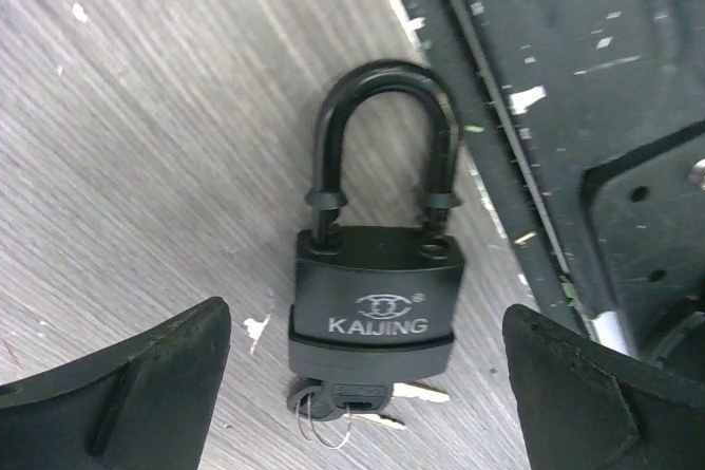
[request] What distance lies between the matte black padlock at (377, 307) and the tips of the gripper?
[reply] approximately 1.0 centimetres
